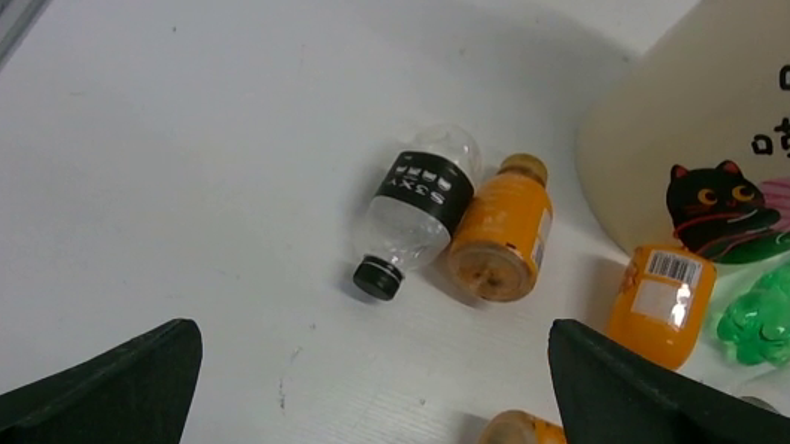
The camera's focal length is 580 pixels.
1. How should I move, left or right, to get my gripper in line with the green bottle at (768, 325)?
right
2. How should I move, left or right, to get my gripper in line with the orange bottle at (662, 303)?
right
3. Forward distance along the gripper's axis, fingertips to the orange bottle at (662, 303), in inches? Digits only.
6.3
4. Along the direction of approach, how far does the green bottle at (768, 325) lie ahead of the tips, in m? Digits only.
0.172
